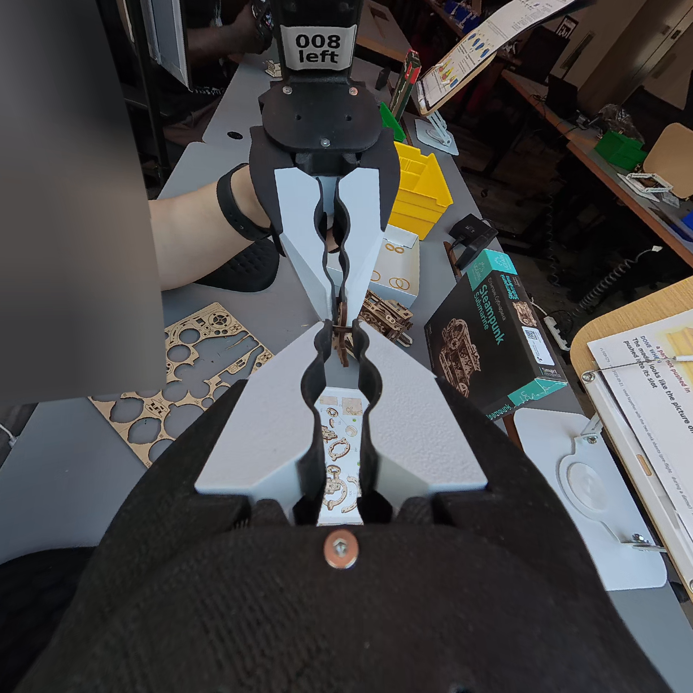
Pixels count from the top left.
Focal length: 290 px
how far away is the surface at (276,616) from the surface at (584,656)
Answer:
4.3 cm
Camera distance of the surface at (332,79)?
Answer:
17.9 cm
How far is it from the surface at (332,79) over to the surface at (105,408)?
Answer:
35.7 cm
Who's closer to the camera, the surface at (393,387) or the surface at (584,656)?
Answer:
The surface at (584,656)
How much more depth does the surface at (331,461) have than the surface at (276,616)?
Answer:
28.6 cm
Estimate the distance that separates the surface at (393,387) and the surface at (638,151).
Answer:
252.2 cm
